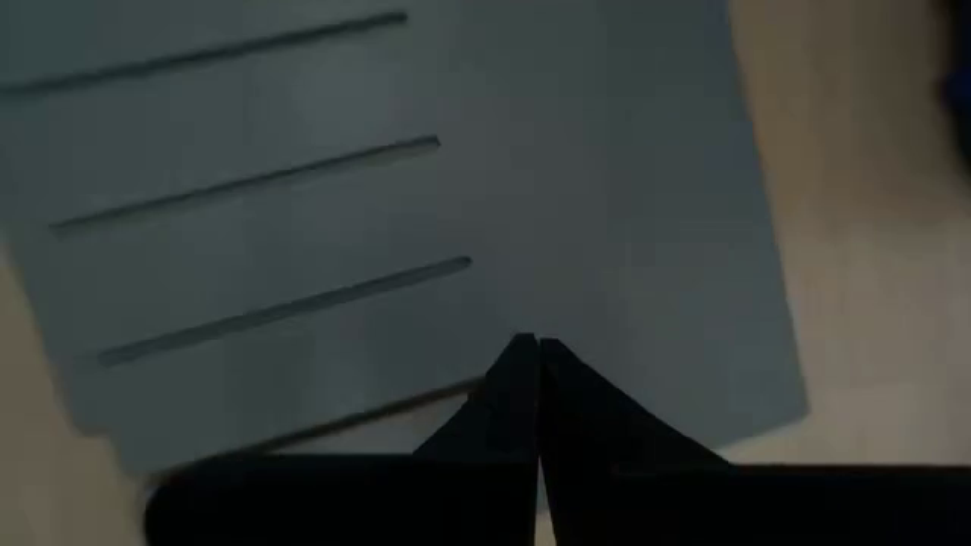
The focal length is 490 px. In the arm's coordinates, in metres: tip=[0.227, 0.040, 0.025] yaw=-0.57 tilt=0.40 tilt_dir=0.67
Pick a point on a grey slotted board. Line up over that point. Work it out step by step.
Grey slotted board: at (584, 187)
Where the gripper would land: (506, 340)
Offset right in the picture ≈ 0.023 m
Offset up in the picture ≈ 0.047 m
Picture right, in the arm's axes = (cos(yaw), sin(yaw)) = (cos(-0.57), sin(-0.57)) = (0.842, -0.540)
Picture up, in the arm's axes = (-sin(yaw), cos(yaw)) = (0.540, 0.842)
Move = offset right × picture right + offset up × picture up = 0.023 × (0.842, -0.540) + 0.047 × (0.540, 0.842) = (0.045, 0.027) m
New position = tip + move = (0.227, 0.040) + (0.045, 0.027) = (0.272, 0.067) m
Distance to move = √(0.045² + 0.027²) = 0.052 m
Lined up already (within 0.02 m)? 0.052 ≥ 0.02, so no
